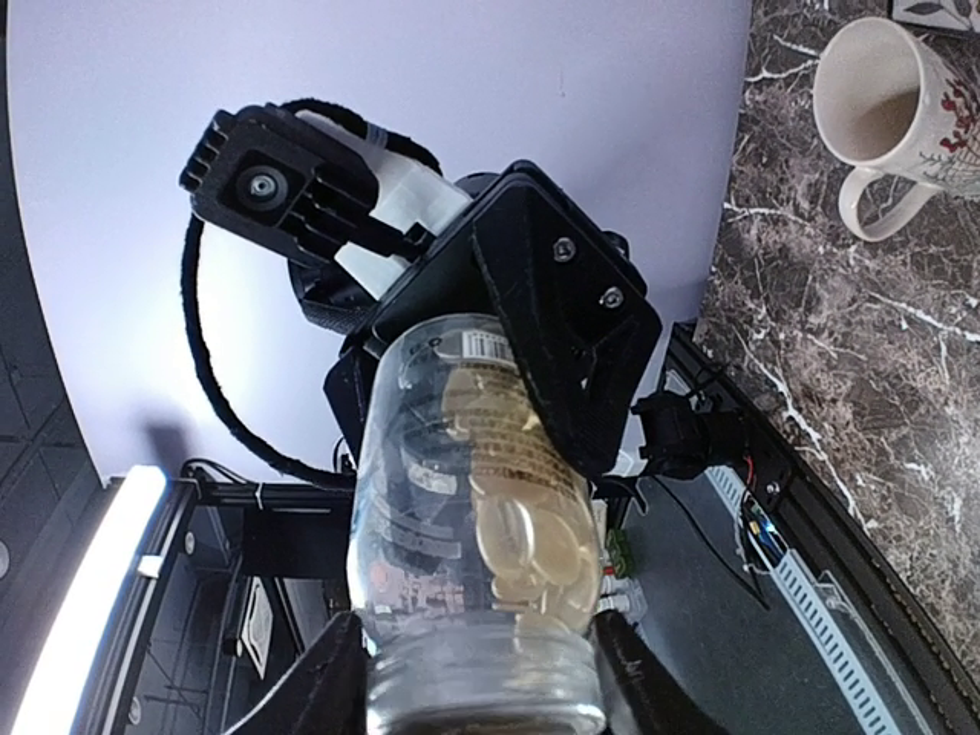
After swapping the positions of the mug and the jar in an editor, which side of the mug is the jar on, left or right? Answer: Right.
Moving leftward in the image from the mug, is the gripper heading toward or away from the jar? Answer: Toward.
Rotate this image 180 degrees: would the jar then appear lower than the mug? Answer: No.
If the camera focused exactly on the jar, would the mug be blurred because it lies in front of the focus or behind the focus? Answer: Behind the focus.
